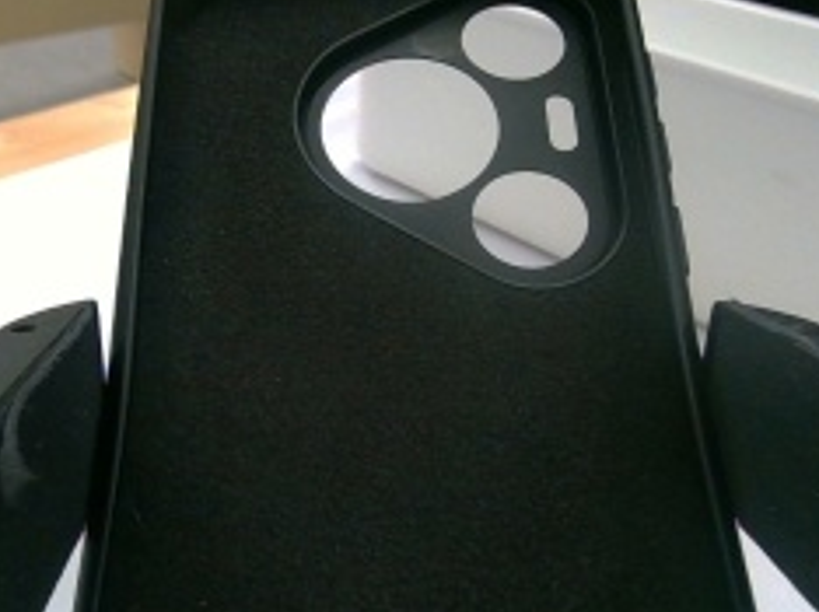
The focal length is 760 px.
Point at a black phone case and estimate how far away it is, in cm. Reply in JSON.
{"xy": [411, 568], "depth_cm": 8.3}
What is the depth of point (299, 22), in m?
0.120
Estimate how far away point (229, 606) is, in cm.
8.0
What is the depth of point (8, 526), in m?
0.070
